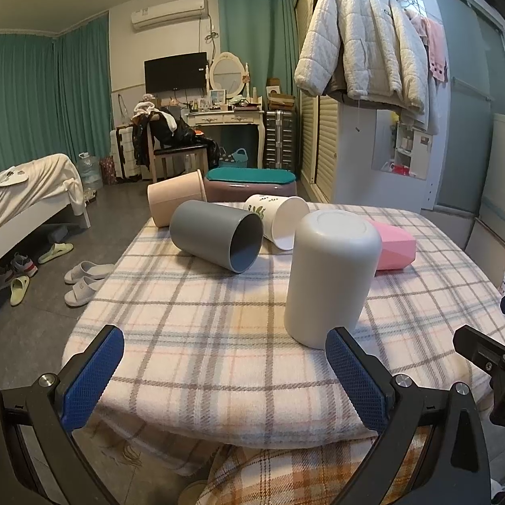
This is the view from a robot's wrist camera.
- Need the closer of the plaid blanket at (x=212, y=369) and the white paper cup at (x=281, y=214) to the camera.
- Of the plaid blanket at (x=212, y=369) and the white paper cup at (x=281, y=214), the camera is closer to the plaid blanket.
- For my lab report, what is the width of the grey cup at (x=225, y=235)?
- For the grey cup at (x=225, y=235), the width is 2.6 in.
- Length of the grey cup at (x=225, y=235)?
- Judging from the image, the grey cup at (x=225, y=235) is about 4.6 in long.
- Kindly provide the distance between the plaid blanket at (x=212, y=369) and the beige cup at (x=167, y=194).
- The straight-line distance between the plaid blanket at (x=212, y=369) and the beige cup at (x=167, y=194) is 10.6 in.
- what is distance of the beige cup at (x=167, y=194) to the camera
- The range from the camera to the beige cup at (x=167, y=194) is 14.2 in.
